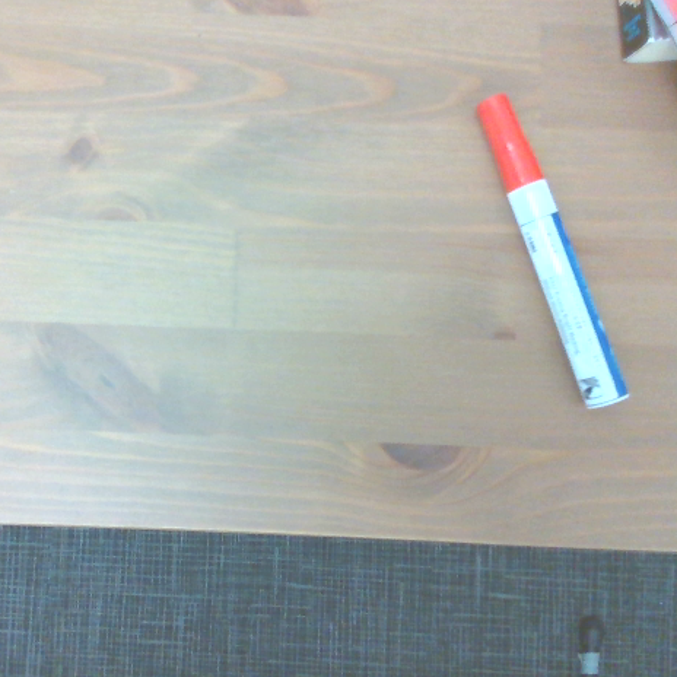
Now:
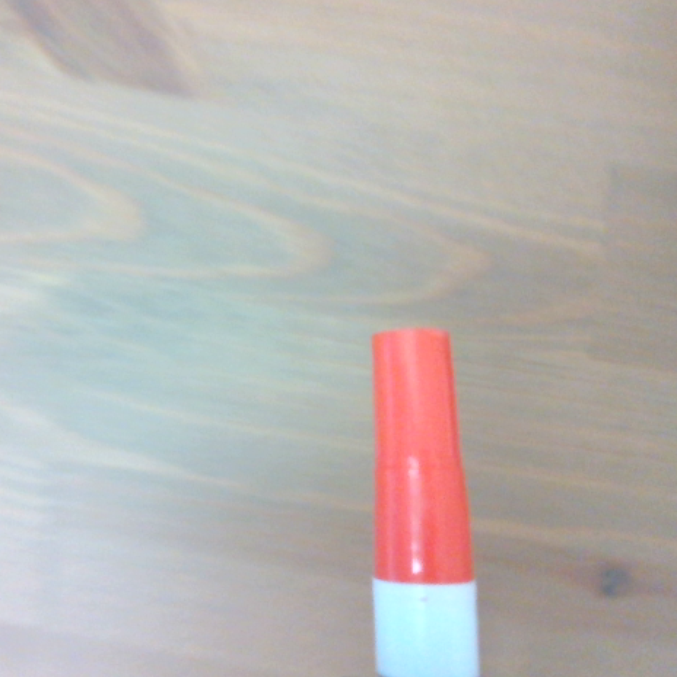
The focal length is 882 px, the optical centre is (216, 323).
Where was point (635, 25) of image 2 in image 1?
out of view
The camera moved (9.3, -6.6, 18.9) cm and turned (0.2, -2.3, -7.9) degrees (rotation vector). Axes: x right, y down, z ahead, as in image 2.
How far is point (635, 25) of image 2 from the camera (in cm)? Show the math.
Match in image 1: out of view, so can't triangulate
Depth by eye ≈ 18.7 cm
